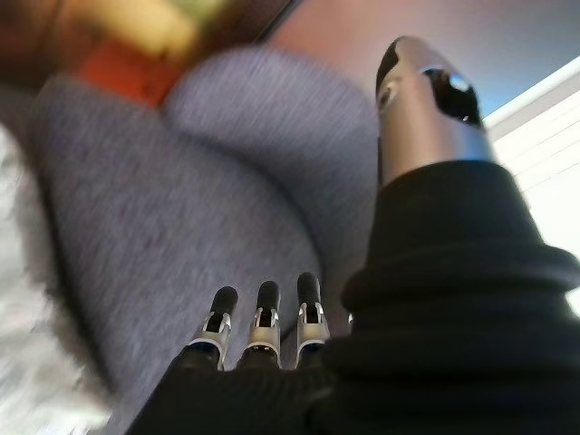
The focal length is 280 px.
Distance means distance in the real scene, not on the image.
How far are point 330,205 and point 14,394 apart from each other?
0.687 metres

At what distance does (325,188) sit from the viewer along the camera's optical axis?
2.596ft

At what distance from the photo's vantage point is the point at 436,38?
2.596 feet

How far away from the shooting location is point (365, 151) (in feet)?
2.507

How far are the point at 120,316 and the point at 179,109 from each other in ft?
1.369

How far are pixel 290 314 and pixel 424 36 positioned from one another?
0.866m

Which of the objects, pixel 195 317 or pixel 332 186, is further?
pixel 332 186

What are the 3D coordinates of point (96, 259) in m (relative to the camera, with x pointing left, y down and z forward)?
(0.237, 0.047, 0.345)

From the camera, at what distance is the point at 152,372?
310 millimetres

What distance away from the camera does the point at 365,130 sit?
2.493ft

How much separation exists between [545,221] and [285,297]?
4.485 feet

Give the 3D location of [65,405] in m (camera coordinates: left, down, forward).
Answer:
(0.220, 0.183, 0.272)

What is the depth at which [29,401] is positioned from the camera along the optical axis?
0.261 m

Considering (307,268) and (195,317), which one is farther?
(307,268)

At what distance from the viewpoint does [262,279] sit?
1.692ft

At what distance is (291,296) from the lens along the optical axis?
55.9cm
